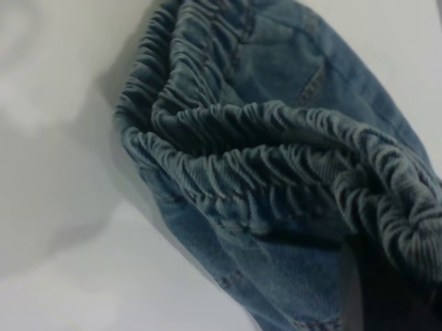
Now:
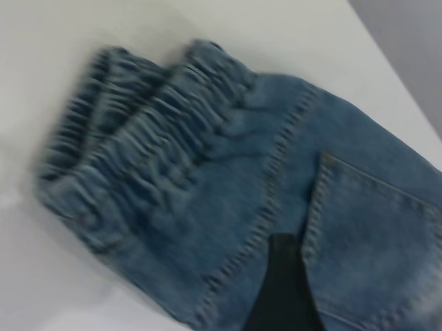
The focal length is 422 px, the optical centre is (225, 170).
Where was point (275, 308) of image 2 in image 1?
on the gripper
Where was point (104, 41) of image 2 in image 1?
out of view
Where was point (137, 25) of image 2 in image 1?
out of view
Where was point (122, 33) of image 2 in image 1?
out of view
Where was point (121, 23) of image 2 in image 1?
out of view
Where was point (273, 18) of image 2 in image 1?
out of view
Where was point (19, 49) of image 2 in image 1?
out of view
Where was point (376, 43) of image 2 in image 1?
out of view
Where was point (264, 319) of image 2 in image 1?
on the gripper
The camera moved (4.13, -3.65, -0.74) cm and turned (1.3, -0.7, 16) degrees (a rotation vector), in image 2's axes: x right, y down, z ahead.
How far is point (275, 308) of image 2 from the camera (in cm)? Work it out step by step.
Same point in image 1: it moves with the camera, so can't triangulate
Estimated depth ~ 8.7 cm
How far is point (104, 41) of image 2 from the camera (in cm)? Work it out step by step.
Same point in image 1: out of view, so can't triangulate
Estimated depth ~ 24.7 cm
